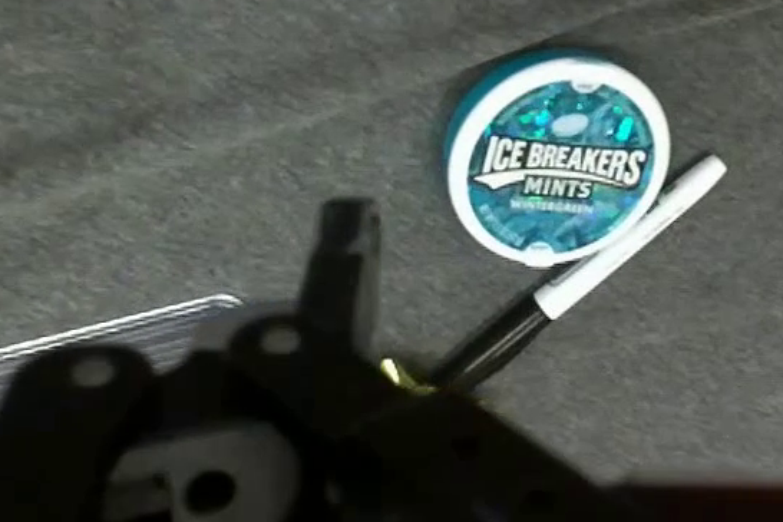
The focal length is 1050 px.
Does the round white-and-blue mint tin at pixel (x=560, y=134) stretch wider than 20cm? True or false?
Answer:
False.
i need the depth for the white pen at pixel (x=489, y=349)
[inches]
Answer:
I'd estimate 16.0in.
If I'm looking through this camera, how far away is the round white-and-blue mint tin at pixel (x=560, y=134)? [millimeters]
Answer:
Around 356mm.
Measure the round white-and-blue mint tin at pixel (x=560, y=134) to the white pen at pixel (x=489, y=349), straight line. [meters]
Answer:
0.100m or so.
